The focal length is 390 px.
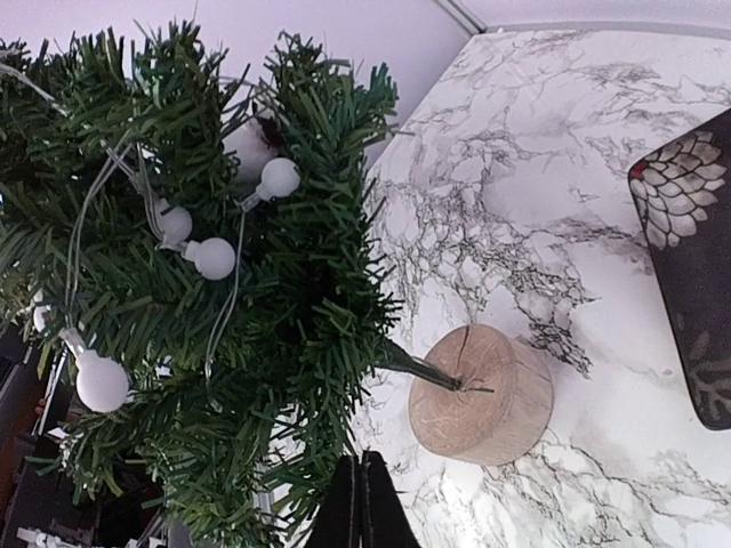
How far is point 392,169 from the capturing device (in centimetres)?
61.5

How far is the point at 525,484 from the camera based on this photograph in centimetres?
22.0

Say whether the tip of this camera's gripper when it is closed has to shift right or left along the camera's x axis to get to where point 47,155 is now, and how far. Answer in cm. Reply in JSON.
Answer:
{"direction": "left", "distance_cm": 10.0}

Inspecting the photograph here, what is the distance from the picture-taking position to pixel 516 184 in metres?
0.366

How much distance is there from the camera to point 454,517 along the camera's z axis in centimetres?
24.8

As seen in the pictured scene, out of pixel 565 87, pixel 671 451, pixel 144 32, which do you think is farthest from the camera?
pixel 144 32

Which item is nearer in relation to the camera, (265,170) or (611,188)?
(265,170)

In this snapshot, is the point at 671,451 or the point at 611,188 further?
the point at 611,188

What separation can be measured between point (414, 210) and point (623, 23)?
363 mm

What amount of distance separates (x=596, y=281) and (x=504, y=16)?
526mm

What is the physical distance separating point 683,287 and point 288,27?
2.193 feet

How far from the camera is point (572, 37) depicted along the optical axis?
0.380 m

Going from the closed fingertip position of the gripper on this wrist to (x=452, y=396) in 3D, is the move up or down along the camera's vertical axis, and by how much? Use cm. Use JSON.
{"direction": "down", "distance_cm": 3.0}

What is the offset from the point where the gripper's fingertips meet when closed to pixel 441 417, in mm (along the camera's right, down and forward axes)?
(55, 44, 148)

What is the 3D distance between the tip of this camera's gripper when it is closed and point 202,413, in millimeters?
58

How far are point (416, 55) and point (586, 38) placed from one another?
36.0 cm

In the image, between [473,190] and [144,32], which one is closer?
[473,190]

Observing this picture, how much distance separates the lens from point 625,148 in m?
0.268

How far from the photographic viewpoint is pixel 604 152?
286 millimetres

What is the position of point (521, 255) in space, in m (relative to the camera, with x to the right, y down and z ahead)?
(0.144, -0.014, 0.323)

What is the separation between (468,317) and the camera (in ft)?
1.123

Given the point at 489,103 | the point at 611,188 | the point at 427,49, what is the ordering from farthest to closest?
the point at 427,49 → the point at 489,103 → the point at 611,188

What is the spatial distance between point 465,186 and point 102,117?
399 millimetres

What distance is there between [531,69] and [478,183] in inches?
7.23

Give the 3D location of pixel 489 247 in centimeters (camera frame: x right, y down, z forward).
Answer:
(12.8, -2.3, 36.1)

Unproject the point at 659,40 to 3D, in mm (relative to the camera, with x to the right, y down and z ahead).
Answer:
(303, -230, 264)

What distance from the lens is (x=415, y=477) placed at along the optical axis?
29.8 centimetres
